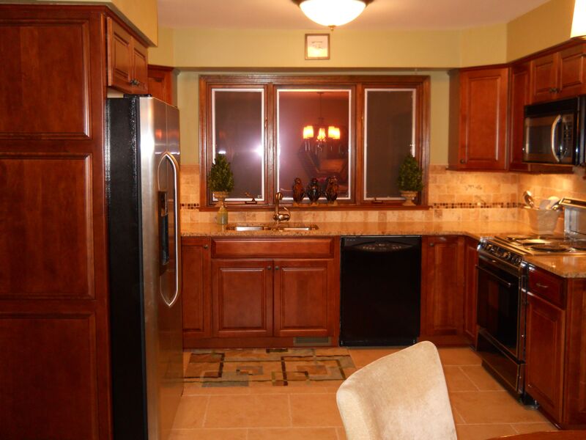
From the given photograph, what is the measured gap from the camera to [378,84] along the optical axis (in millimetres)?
5477

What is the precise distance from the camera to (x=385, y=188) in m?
5.61

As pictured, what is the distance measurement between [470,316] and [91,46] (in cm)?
335

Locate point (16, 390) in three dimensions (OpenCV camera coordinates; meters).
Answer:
(-1.36, 0.84, 3.15)

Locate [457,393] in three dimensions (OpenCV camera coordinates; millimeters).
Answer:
(1065, 1122, 4160)

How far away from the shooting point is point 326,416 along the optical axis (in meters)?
3.84

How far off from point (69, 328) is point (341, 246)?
2347mm

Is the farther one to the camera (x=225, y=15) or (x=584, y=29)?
(x=225, y=15)

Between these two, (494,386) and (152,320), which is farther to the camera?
(494,386)

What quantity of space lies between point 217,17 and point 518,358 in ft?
10.2

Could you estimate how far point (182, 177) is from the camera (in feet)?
18.0

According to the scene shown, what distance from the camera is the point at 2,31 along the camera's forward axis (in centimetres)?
303

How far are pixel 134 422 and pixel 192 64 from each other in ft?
9.55

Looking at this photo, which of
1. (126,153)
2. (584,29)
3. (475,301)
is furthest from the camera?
(475,301)

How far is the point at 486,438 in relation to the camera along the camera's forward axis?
3.60 metres

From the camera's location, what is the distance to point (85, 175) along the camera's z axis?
10.1 feet

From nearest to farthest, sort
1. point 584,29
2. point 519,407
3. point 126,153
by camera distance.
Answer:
point 584,29 → point 126,153 → point 519,407

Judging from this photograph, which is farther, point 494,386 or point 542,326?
point 494,386

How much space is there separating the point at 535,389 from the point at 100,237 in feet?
8.49

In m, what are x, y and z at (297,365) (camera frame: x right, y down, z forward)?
(0.03, 1.06, 4.68)

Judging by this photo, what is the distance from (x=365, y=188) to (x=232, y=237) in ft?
4.46

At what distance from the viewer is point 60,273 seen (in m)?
3.13

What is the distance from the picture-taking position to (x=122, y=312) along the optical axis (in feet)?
10.4
